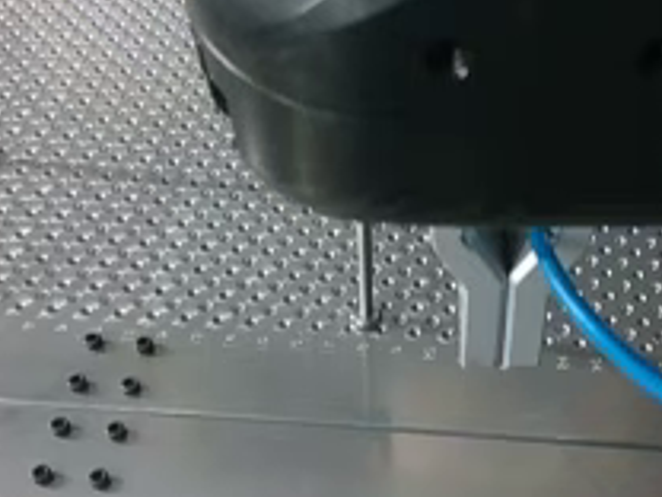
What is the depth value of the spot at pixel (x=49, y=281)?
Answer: 627mm, roughly.
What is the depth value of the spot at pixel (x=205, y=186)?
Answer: 683mm, roughly.
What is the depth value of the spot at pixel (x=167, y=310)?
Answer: 607mm, roughly.
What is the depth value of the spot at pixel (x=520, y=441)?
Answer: 528mm, roughly.
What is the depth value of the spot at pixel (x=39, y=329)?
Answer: 600mm, roughly.
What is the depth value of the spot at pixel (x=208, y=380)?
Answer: 568mm, roughly.
